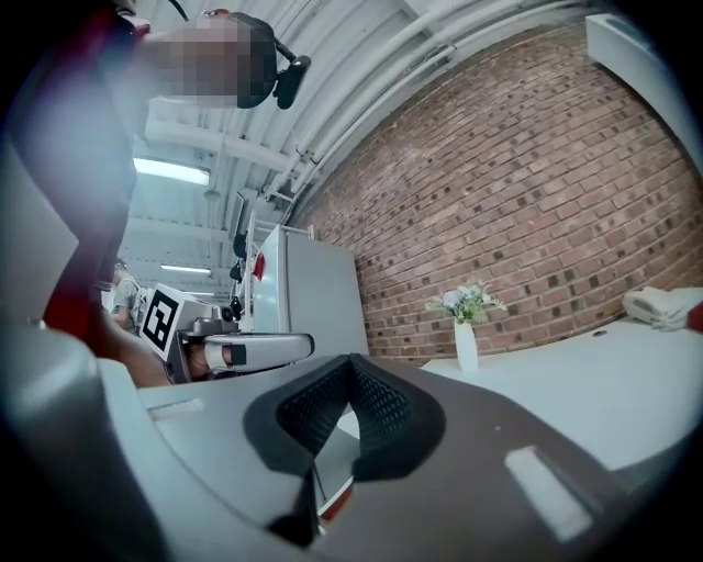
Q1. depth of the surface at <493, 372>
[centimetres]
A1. The surface at <493, 372> sits about 41.1 cm away.

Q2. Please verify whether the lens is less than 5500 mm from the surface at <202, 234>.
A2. yes

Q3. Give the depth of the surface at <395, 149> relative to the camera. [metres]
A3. 1.018 m.

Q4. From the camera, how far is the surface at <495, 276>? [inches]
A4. Roughly 23.2 in.

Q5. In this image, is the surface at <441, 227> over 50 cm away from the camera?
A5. yes

